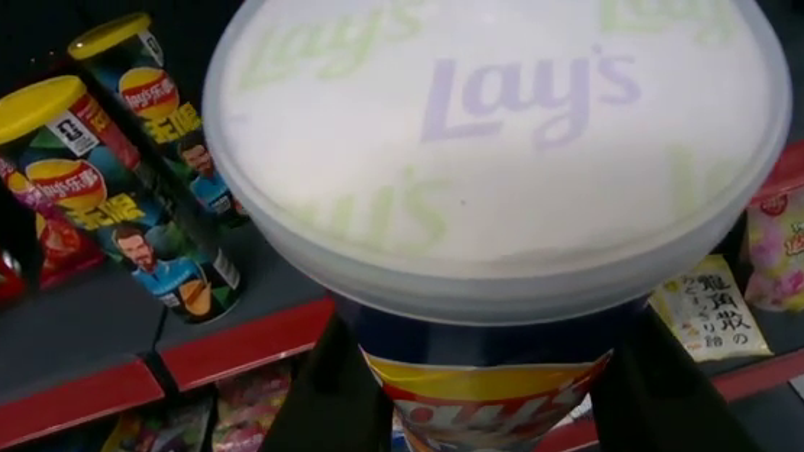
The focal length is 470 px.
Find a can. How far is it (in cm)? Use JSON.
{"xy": [52, 132], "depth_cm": 29.0}
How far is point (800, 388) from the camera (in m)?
1.12
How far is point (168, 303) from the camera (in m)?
0.40
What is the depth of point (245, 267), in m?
0.46
